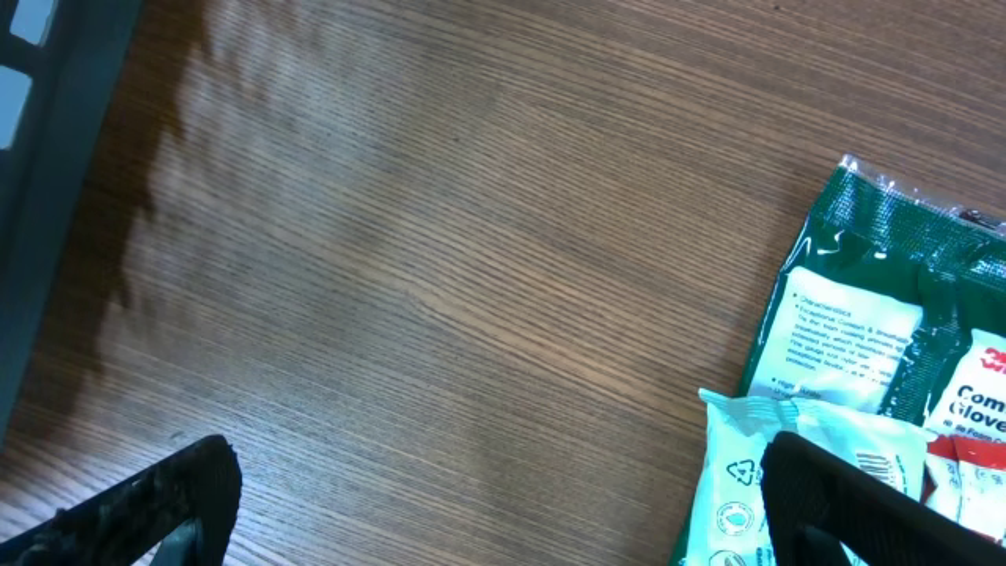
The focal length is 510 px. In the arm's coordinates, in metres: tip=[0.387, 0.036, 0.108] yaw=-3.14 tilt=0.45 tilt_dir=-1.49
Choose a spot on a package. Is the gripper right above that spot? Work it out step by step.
Package: at (877, 442)
Going straight down, the gripper lands at: (512, 364)
Gap right in the picture ≈ 0.134 m
Gap up in the picture ≈ -0.023 m
Picture right, in the arm's axes = (cos(yaw), sin(yaw)) = (cos(-3.14), sin(-3.14)) = (-1.000, -0.002)
Picture up, in the arm's axes = (-sin(yaw), cos(yaw)) = (0.002, -1.000)
Move = gap right · picture right + gap up · picture up = 0.134 · (-1.000, -0.002) + (-0.023) · (0.002, -1.000) = (-0.134, 0.023) m
Target = tip + move = (0.387, 0.036) + (-0.134, 0.023) = (0.253, 0.059) m
Distance to move = √((-0.134)² + 0.023²) = 0.136 m
Lined up (within 0.02 m)? 0.136 ≥ 0.02, so no
